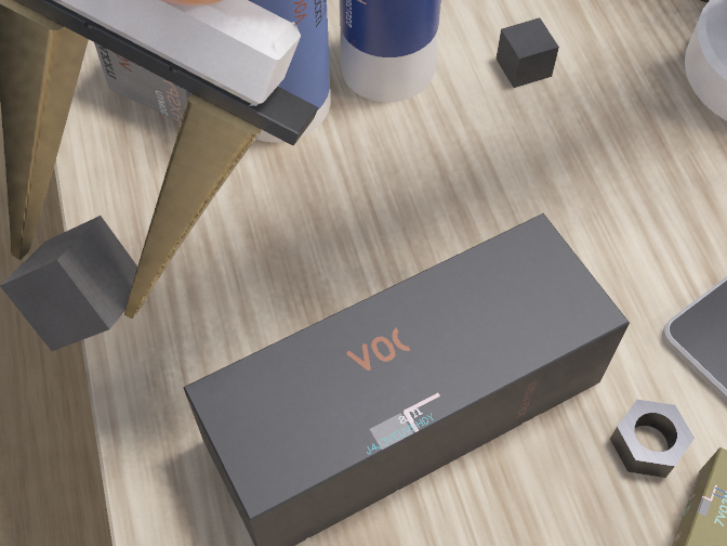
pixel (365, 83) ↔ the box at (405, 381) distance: 0.232m.
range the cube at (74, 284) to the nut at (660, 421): 0.293m.
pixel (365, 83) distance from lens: 0.607m.
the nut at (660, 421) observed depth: 0.498m.
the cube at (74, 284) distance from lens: 0.405m.
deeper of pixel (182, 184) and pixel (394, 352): Pixel (394, 352).
